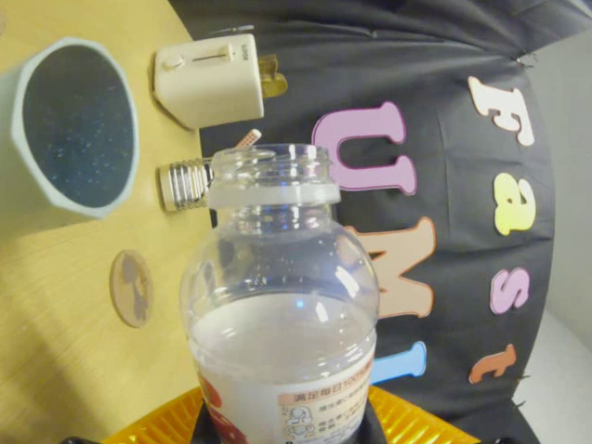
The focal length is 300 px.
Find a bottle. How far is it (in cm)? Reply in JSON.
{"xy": [277, 284], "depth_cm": 8.5}
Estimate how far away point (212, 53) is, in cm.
30.8
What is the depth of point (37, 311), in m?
0.135
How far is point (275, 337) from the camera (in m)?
0.083
